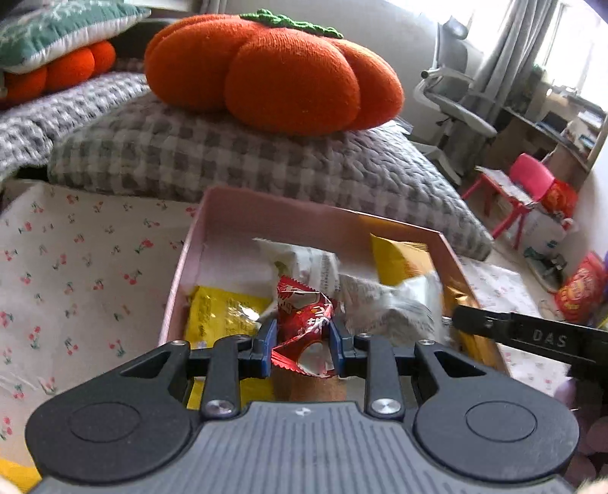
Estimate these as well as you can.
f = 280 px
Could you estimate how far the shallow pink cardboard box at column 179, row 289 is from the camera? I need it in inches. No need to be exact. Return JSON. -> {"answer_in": 6}
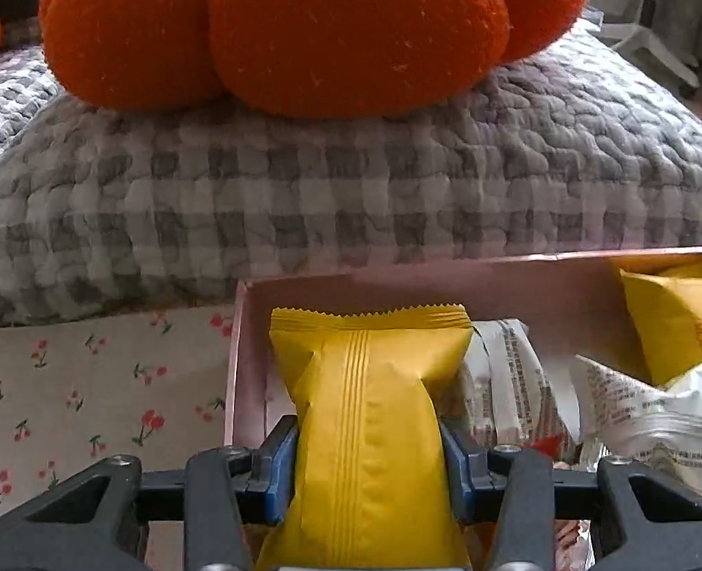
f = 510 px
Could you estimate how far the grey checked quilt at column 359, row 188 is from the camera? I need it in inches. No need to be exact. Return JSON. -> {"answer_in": 10}
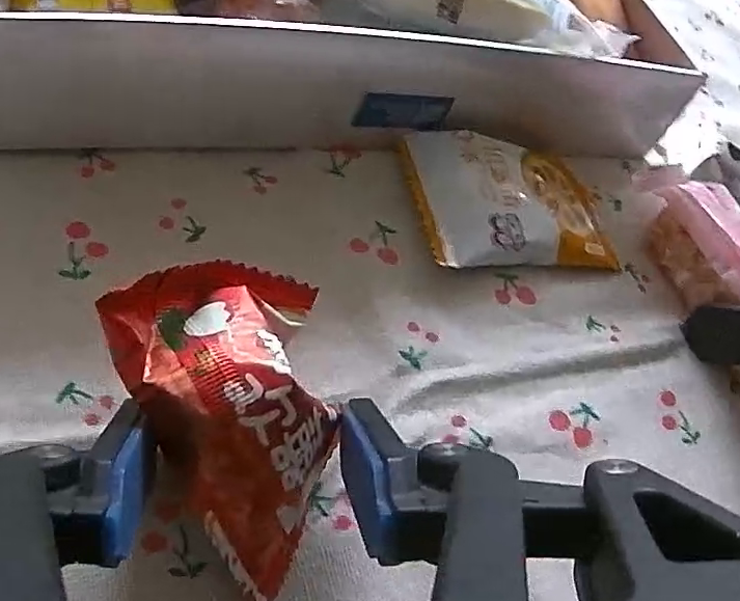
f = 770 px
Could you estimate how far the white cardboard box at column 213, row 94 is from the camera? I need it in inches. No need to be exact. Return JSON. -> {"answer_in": 8}
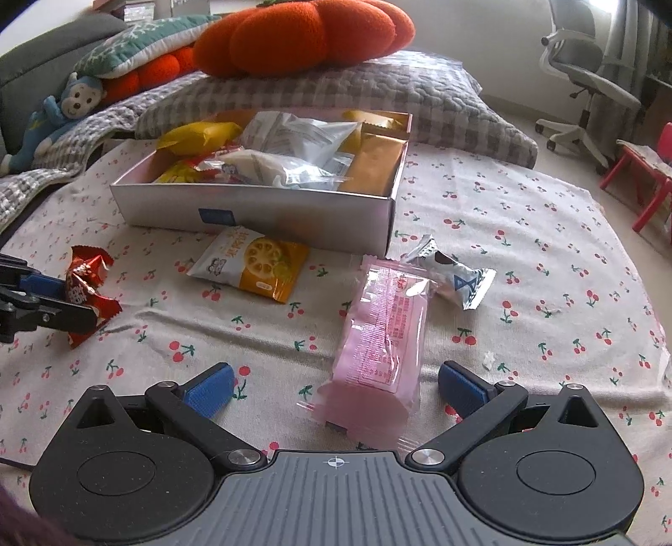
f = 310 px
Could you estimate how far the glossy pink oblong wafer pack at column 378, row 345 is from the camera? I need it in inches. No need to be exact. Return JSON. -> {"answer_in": 5}
